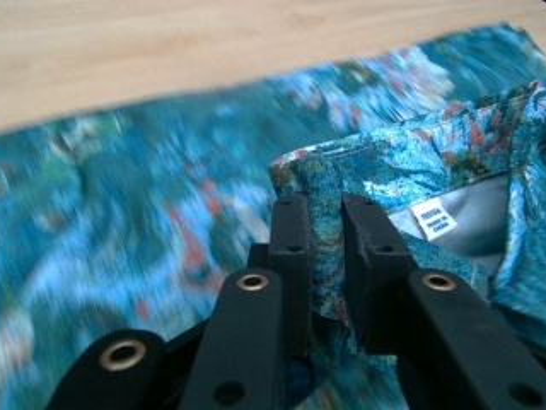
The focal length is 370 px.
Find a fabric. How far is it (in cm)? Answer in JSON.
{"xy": [96, 209], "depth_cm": 16.0}
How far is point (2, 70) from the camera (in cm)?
22.6
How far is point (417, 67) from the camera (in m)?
0.259
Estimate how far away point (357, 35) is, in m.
0.317
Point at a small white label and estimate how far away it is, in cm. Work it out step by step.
Pixel: (435, 221)
Opposite edges: (426, 202), (443, 233)
Apparent size = √((443 - 426)² + (233 - 202)²) = 35 px
True size ≈ 1.3 cm
Distance from the camera = focal length · true size / apparent size = 370 · 1.3 / 35 = 13.7 cm
